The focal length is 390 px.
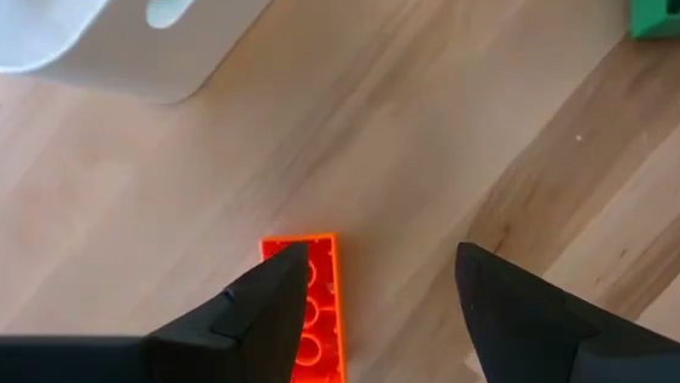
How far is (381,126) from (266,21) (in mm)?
75

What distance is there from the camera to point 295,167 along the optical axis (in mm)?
186

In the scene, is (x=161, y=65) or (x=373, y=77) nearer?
(x=161, y=65)

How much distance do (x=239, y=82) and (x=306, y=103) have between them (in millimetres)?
34

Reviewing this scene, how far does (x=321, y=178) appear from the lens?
0.607ft

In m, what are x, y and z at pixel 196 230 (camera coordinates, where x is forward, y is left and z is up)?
(0.191, 0.069, -0.019)

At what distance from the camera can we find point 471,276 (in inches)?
3.67

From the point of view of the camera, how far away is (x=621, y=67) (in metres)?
0.171

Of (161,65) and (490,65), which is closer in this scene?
(161,65)

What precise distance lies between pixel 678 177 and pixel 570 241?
0.181 ft

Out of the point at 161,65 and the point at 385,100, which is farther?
the point at 385,100

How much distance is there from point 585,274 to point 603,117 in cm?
7.2

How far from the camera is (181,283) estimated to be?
192mm

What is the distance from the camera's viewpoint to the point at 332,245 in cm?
16.1

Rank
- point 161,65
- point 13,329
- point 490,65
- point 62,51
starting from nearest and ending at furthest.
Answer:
point 62,51, point 161,65, point 490,65, point 13,329

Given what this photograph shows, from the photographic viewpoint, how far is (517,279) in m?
0.080

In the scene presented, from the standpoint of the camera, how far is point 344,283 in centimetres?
18.3

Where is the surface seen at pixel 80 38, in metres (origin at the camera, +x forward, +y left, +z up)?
(0.113, 0.074, 0.044)

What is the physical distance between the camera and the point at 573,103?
17.3cm

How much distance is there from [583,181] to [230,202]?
0.164 m

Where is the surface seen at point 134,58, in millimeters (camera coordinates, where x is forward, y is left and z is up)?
(137, 71, 46)

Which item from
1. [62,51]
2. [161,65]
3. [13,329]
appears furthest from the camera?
[13,329]

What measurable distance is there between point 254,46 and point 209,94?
0.104ft
